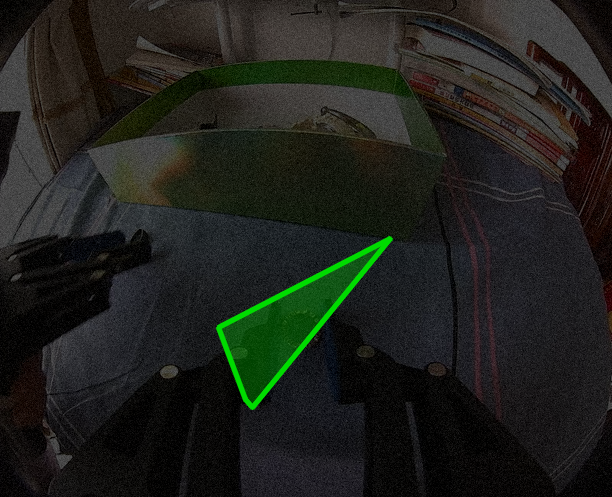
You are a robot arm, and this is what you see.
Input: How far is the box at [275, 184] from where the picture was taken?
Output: ~0.137 m
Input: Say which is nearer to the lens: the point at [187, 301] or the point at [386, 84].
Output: the point at [187, 301]
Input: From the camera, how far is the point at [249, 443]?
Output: ~0.088 m
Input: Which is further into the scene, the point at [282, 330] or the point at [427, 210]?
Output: the point at [427, 210]
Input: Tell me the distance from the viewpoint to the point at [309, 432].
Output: ~0.092 m
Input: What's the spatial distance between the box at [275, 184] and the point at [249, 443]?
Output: ~0.148 m
